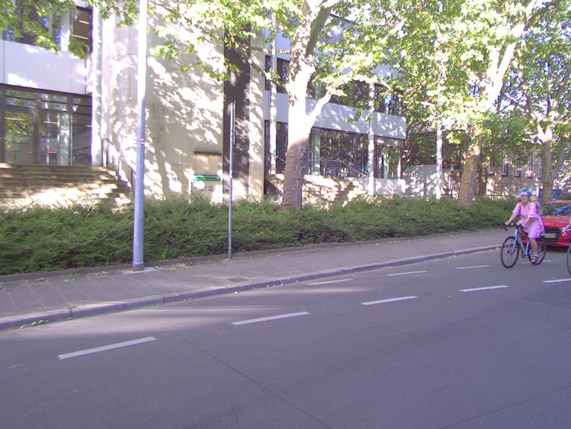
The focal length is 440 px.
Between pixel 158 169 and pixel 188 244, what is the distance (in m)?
8.48

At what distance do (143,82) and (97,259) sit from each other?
317 centimetres

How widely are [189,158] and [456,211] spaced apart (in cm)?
1038

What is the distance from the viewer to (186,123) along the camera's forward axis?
1738 cm

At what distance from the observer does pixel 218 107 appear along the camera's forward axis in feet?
60.0

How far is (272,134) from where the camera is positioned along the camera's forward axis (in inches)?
838

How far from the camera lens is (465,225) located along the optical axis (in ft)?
51.9

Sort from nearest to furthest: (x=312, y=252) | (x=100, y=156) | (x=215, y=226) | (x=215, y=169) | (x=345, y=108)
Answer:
(x=215, y=226), (x=312, y=252), (x=100, y=156), (x=215, y=169), (x=345, y=108)

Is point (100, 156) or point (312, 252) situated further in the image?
point (100, 156)

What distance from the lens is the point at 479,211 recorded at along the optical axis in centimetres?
1665

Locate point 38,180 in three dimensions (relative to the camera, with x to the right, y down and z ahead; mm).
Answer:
(-7887, -1037, 14054)

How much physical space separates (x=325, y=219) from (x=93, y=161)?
9.61m

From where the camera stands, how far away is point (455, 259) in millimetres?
10613

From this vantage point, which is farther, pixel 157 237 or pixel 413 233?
pixel 413 233

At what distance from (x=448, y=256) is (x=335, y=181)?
12216 millimetres

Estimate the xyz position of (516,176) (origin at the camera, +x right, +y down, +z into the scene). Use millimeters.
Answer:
(28244, -4432, 53013)

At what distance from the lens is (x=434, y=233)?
47.4 ft

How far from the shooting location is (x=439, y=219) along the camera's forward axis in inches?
594

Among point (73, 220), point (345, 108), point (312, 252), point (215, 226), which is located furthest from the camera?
point (345, 108)

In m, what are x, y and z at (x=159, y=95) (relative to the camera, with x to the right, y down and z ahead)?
(-4.82, -4.35, 16.60)

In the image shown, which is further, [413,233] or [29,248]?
[413,233]

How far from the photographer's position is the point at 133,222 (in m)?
8.39

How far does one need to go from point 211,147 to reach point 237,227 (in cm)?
879
